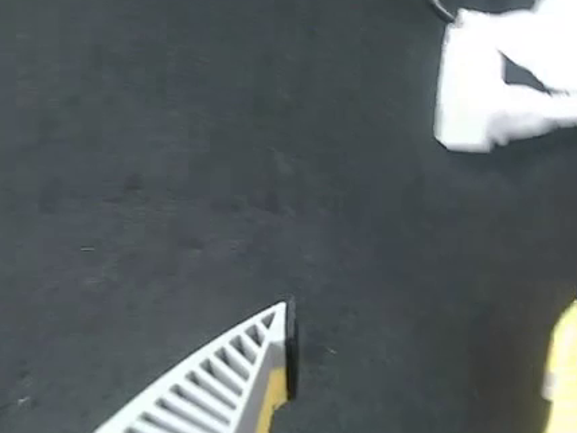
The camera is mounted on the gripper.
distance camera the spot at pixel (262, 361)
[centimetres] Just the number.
10.1
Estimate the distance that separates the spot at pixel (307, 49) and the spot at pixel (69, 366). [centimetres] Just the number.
16.3
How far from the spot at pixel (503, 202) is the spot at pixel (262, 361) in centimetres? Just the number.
15.5
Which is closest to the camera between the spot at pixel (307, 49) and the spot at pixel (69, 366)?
spot at pixel (69, 366)
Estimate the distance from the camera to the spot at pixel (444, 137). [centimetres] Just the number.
24.3
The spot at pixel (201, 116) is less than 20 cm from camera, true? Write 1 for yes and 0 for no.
0
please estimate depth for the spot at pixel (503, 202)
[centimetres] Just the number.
22.7
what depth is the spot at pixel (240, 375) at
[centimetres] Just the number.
10.2
